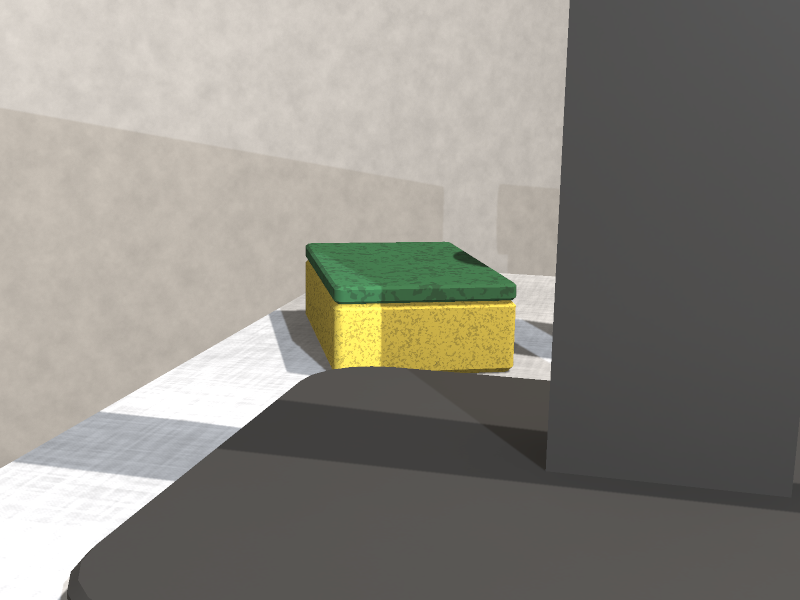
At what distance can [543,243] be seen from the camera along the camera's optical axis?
131.94 inches

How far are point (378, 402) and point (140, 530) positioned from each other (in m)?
0.10

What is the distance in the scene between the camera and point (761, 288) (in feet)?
0.73

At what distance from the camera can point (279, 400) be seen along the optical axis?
0.958ft

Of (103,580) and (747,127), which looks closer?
(103,580)

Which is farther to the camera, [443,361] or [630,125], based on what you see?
[443,361]

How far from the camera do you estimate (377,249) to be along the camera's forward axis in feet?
1.39

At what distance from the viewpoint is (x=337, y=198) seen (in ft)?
9.60

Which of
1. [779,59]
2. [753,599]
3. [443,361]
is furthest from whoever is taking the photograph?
[443,361]

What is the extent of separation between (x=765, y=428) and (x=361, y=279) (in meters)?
0.17

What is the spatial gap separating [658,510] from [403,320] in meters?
0.14

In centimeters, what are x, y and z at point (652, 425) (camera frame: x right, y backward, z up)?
(5.8, -23.3, -2.9)

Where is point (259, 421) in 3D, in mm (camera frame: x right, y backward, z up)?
(-38, -273, -33)

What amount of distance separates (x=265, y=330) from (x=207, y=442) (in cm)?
13.4

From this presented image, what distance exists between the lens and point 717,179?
0.22 meters

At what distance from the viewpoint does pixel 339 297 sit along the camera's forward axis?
34.4cm

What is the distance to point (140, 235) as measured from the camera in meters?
2.65
